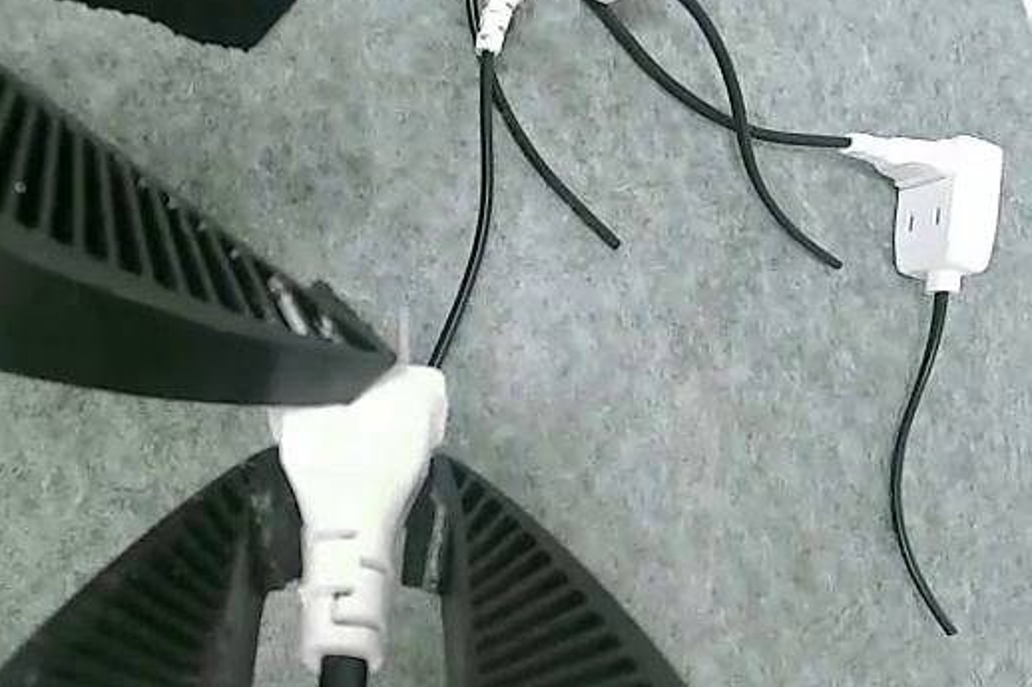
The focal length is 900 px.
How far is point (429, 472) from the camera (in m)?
0.121
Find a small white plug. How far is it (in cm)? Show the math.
Location: (945, 178)
Opposite edges: (921, 277), (923, 140)
Size in the image = sqrt((923 - 921)**2 + (277 - 140)**2) = 137 px
True size ~ 5.1 cm
Distance = focal length * true size / size in the image = 900 * 5.1 / 137 = 33.5 cm
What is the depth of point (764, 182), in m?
0.314
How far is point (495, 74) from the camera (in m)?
0.281
